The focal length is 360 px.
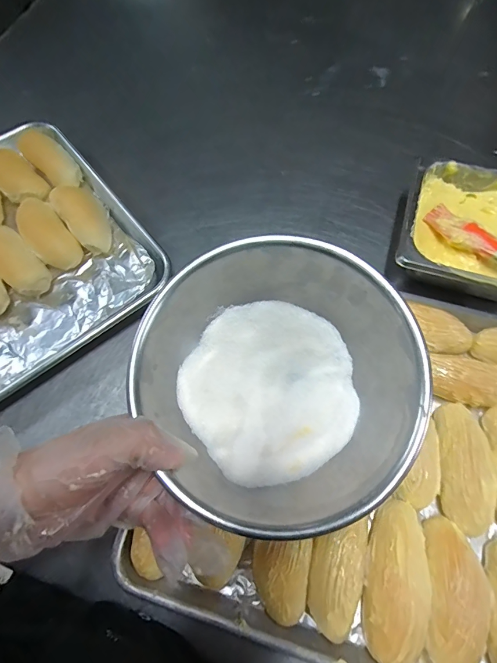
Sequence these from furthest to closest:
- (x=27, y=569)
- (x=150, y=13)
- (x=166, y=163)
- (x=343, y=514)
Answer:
(x=150, y=13)
(x=166, y=163)
(x=27, y=569)
(x=343, y=514)

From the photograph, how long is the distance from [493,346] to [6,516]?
0.407 m

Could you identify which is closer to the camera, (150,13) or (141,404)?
(141,404)

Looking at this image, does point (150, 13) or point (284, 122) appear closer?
point (284, 122)

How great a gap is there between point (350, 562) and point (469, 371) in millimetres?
201

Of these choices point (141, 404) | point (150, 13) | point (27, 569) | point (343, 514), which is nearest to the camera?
point (343, 514)

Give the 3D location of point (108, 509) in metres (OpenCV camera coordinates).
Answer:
(-0.084, 0.107, 0.218)

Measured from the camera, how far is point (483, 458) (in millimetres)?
311

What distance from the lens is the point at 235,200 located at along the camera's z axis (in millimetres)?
470

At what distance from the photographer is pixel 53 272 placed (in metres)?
0.420

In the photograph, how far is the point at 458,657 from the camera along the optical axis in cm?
25.6

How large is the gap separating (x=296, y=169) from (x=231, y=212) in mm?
111

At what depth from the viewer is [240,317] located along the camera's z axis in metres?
0.280

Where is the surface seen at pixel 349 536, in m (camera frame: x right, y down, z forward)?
(0.079, 0.162, 0.286)

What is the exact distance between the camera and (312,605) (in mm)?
275

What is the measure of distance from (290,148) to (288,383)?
365 mm

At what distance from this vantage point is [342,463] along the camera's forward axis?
0.774ft

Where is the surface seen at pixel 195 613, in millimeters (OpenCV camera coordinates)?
(-40, 216, 277)

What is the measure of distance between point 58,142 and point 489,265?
0.544 m

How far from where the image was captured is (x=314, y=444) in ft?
0.813

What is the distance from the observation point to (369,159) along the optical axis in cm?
50.3

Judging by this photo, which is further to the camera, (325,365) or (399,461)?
(325,365)

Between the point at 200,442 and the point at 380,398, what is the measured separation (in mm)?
126
